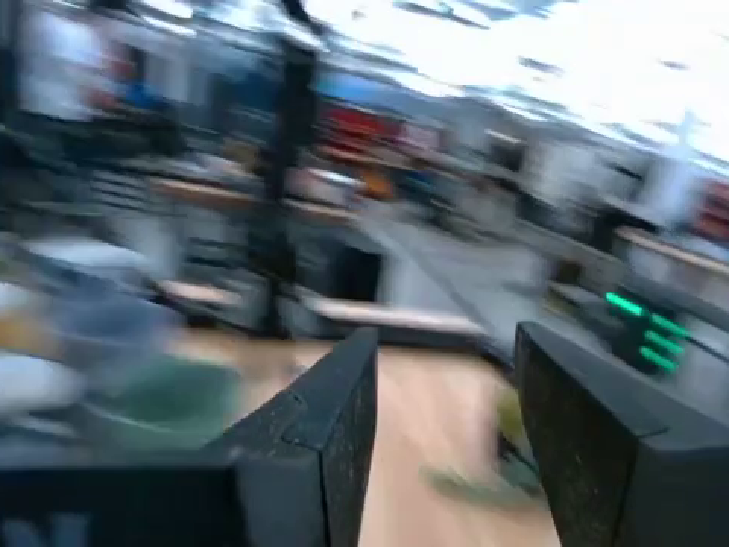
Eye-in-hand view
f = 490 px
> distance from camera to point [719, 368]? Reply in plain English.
Somewhere near 10.3 feet.
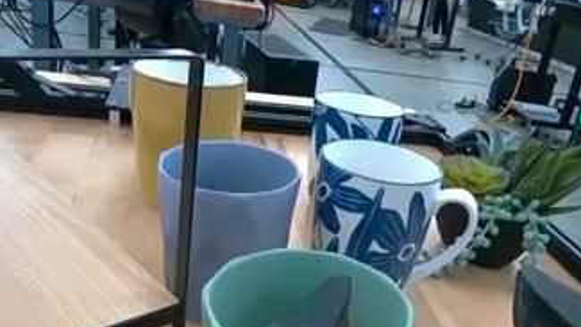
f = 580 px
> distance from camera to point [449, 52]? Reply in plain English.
Somewhere near 16.3 feet.
